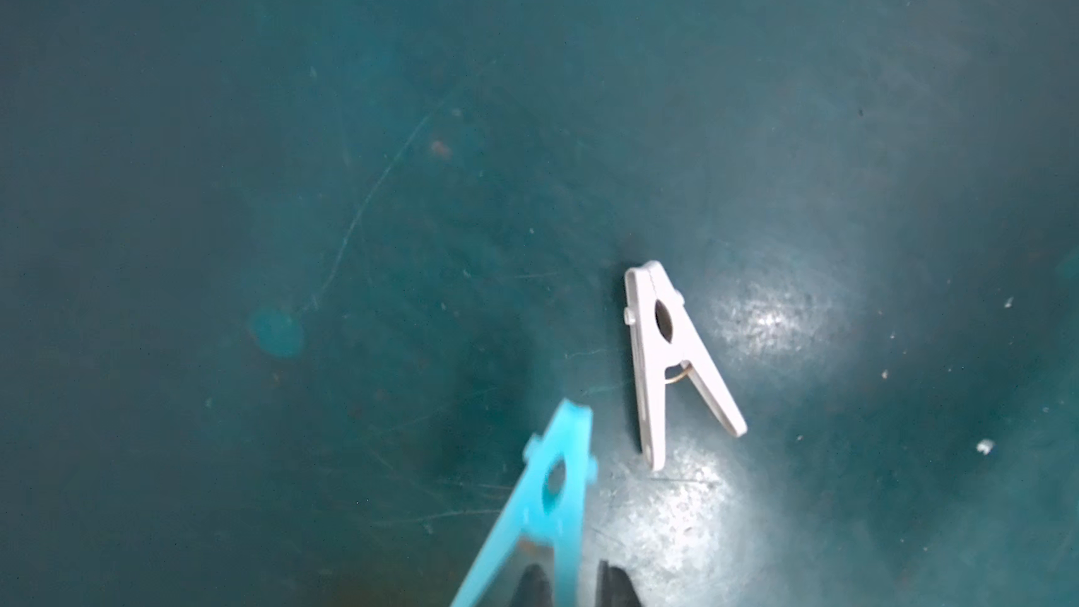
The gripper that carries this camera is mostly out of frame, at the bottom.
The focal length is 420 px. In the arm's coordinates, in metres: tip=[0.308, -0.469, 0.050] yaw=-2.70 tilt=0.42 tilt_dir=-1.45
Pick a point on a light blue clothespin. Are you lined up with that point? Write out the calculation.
Light blue clothespin: at (544, 517)
Spot straight below the gripper: (566, 529)
Offset right in the picture ≈ -0.007 m
Offset up in the picture ≈ 0.004 m
Picture right, in the arm's axes = (cos(yaw), sin(yaw)) = (cos(-2.70), sin(-2.70)) = (-0.904, -0.427)
Picture up, in the arm's axes = (-sin(yaw), cos(yaw)) = (0.427, -0.904)
Move = offset right × picture right + offset up × picture up = -0.007 × (-0.904, -0.427) + 0.004 × (0.427, -0.904) = (0.008, -0.001) m
Goal = tip + move = (0.308, -0.469) + (0.008, -0.001) = (0.316, -0.470) m
Length of the move = √(0.008² + (-0.001)²) = 0.008 m
Lined up (within 0.02 m)? 0.008 < 0.02, so yes
